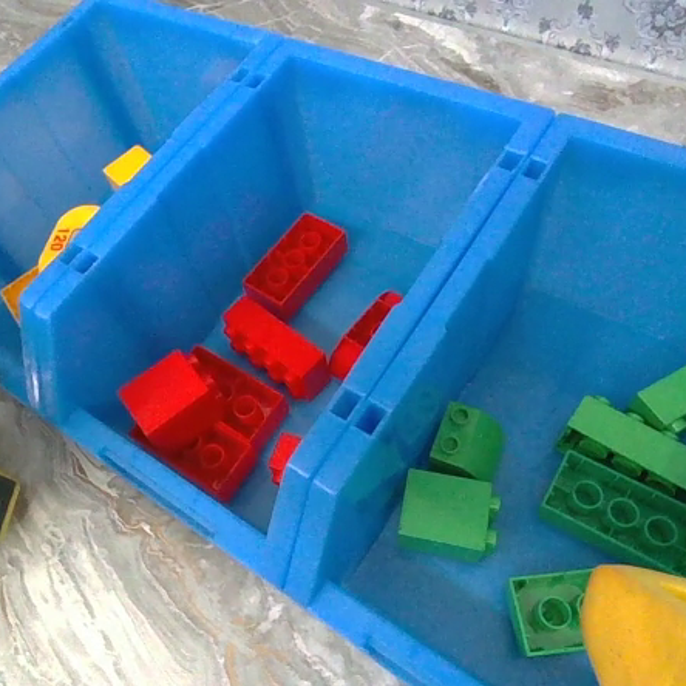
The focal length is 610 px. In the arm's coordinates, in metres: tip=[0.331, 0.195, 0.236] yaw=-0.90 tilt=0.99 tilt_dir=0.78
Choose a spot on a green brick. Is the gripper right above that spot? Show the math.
Green brick: at (621, 516)
Where the gripper would land: (365, 684)
Gap right in the picture ~ 0.125 m
Gap up in the picture ~ 0.064 m
Picture right, in the arm's axes = (cos(yaw), sin(yaw)) = (cos(-0.90), sin(-0.90)) = (0.622, -0.783)
Picture up, in the arm's axes = (-sin(yaw), cos(yaw)) = (0.783, 0.622)
Move = gap right * picture right + gap up * picture up = 0.125 * (0.622, -0.783) + 0.064 * (0.783, 0.622) = (0.128, -0.058) m
Target = tip + move = (0.331, 0.195) + (0.128, -0.058) = (0.459, 0.137) m
Distance to move = sqrt(0.128**2 + (-0.058)**2) = 0.141 m
Lined up (within 0.02 m)? 0.141 >= 0.02, so no
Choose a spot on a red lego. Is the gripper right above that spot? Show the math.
Red lego: at (305, 255)
Where the gripper would land: (365, 684)
Gap right in the picture ~ -0.016 m
Gap up in the picture ~ 0.237 m
Picture right, in the arm's axes = (cos(yaw), sin(yaw)) = (cos(-0.90), sin(-0.90)) = (0.622, -0.783)
Picture up, in the arm's axes = (-sin(yaw), cos(yaw)) = (0.783, 0.622)
Move = gap right * picture right + gap up * picture up = -0.016 * (0.622, -0.783) + 0.237 * (0.783, 0.622) = (0.176, 0.160) m
Target = tip + move = (0.331, 0.195) + (0.176, 0.160) = (0.507, 0.355) m
Distance to move = sqrt(0.176**2 + 0.160**2) = 0.238 m
Lined up (within 0.02 m)? 0.238 >= 0.02, so no
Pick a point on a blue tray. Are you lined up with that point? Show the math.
Blue tray: at (621, 261)
Where the gripper would land: (365, 684)
Gap right in the picture ~ 0.145 m
Gap up in the picture ~ 0.180 m
Picture right, in the arm's axes = (cos(yaw), sin(yaw)) = (cos(-0.90), sin(-0.90)) = (0.622, -0.783)
Picture up, in the arm's axes = (-sin(yaw), cos(yaw)) = (0.783, 0.622)
Move = gap right * picture right + gap up * picture up = 0.145 * (0.622, -0.783) + 0.180 * (0.783, 0.622) = (0.231, -0.002) m
Target = tip + move = (0.331, 0.195) + (0.231, -0.002) = (0.562, 0.193) m
Distance to move = sqrt(0.231**2 + (-0.002)**2) = 0.231 m
Lined up (within 0.02 m)? 0.231 >= 0.02, so no
